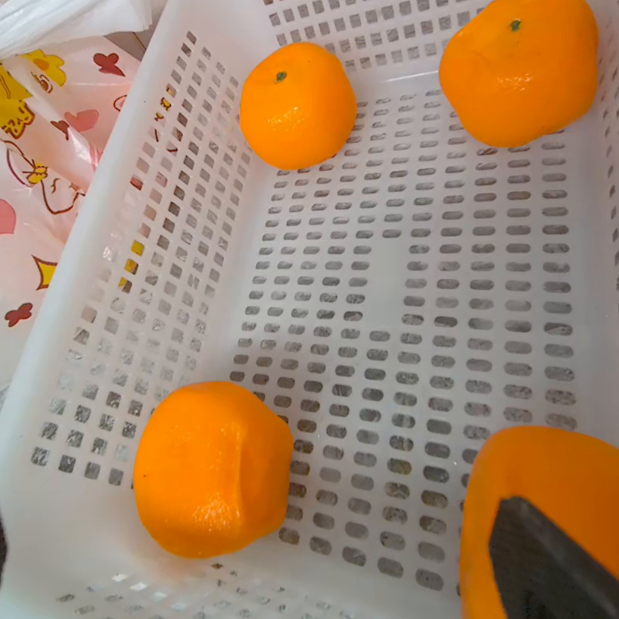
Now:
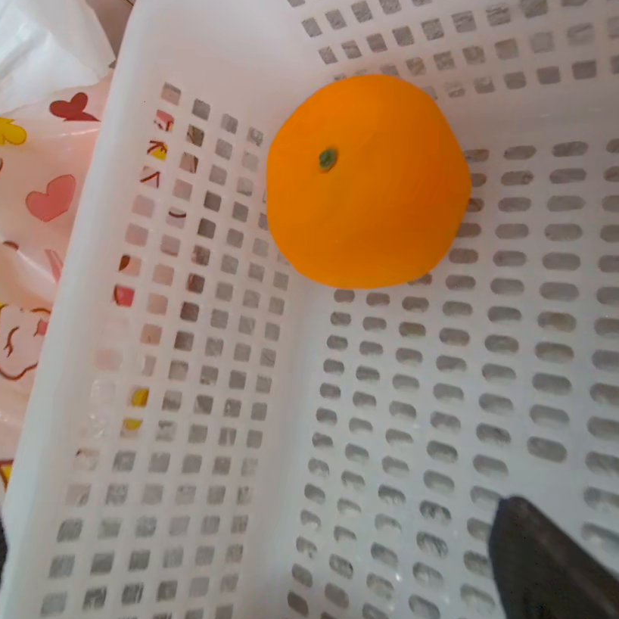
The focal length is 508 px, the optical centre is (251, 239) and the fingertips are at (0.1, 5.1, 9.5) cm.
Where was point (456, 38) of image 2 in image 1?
[351, 30]
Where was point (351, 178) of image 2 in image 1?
[292, 88]
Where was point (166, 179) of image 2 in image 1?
[183, 83]
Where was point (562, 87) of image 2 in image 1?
[403, 62]
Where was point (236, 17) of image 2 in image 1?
[233, 5]
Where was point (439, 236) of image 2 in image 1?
[338, 135]
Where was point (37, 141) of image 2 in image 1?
[72, 86]
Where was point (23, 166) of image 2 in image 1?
[63, 96]
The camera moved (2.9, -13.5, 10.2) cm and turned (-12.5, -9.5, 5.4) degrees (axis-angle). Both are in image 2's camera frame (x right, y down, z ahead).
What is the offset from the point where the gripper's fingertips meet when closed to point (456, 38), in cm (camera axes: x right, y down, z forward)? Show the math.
Match in image 1: (351, 30)
Lens distortion: small, but non-square pixels can throw off triangulation
Depth ~ 17.7 cm
Right of the camera ~ 7.2 cm
Down from the camera ~ -6.6 cm
Offset = (right, down, depth) - fingertips = (7.2, -6.6, 17.7) - (0.1, 5.1, 9.5) = (7.1, -11.7, 8.2) cm
Between the fingers? no
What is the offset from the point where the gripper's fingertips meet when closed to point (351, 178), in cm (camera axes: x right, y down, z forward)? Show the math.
Match in image 1: (292, 88)
Lens distortion: small
Without the rotation = (292, 88) rotated by (12.5, 9.5, -5.4) degrees = (365, -58)
Shift in y = -58 - 178 = -236 px
Pixels from centre = -58 - 239 = -297 px
Depth = (focal length * move down - pixels from centre * move ahead) / shift = (508 * (-13.5) - (-297) * 10.2) / (-236) = (-6858 - (-3029.4)) / (-236) = -3828.6 / (-236) = 16.2 cm
Right of the camera = (x - centre x) * depth / focal length = (351 - 251) * 16.2 / 508 = 3.2 cm
Down from the camera = (y - centre y) * depth / focal length = (178 - 239) * 16.2 / 508 = -1.9 cm
Offset = (right, down, depth) - fingertips = (3.2, -1.9, 16.2) - (0.1, 5.1, 9.5) = (3.1, -7.0, 6.7) cm
Between the fingers? no
